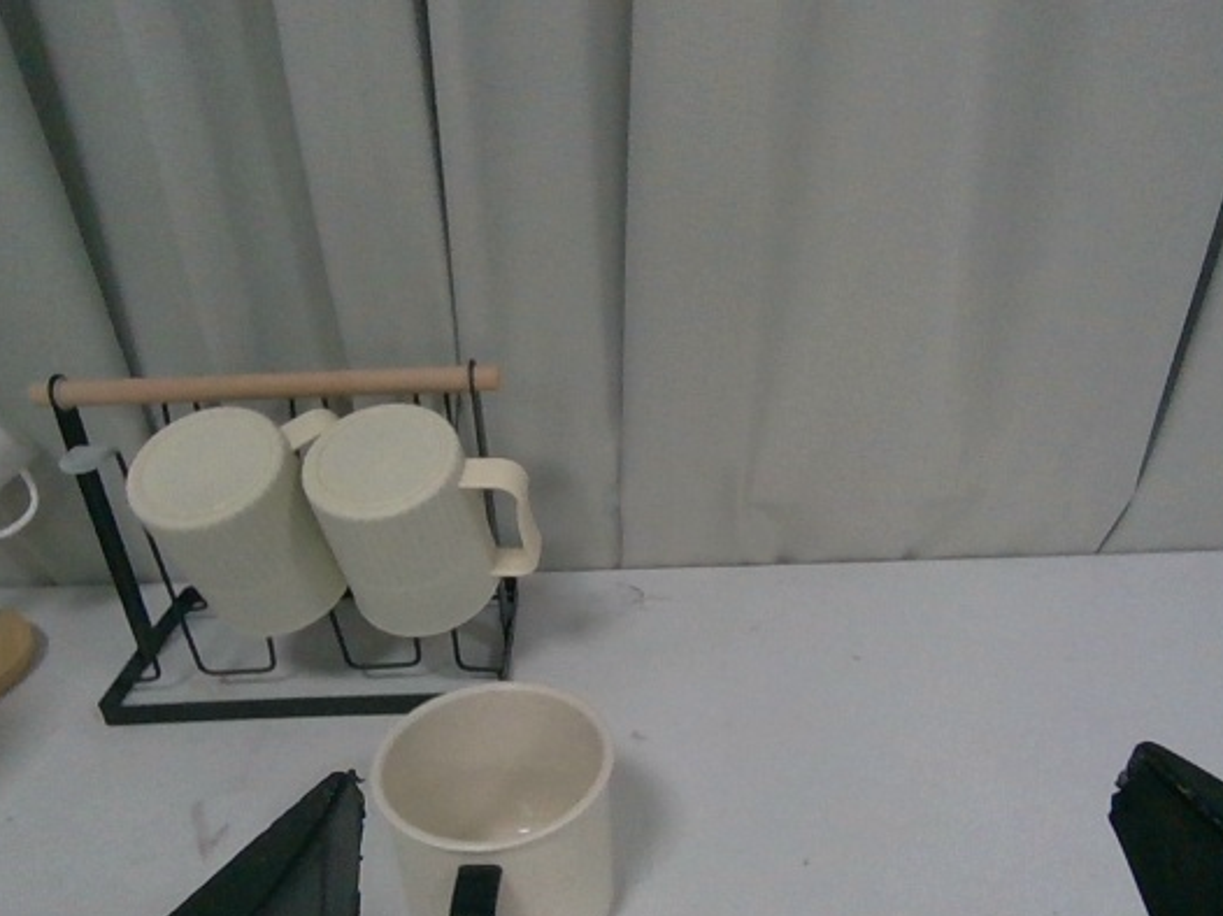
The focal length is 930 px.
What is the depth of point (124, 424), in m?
0.525
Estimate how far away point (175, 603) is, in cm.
53.4
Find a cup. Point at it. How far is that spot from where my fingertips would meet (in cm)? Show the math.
Where the fingertips would meet: pixel (698, 777), depth ≈ 10.0 cm
Cup: pixel (494, 777), depth ≈ 42.4 cm
Ahead = object depth − fingertip depth = 42.4 − 10.0 = 32.4 cm
Right of the fingertips ≈ -6.8 cm
Down from the fingertips ≈ 7.3 cm
Distance = √(ahead² + right² + down²) = √(32.4² + (-6.8)² + 7.3²) = 33.9 cm
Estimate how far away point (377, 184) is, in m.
0.485
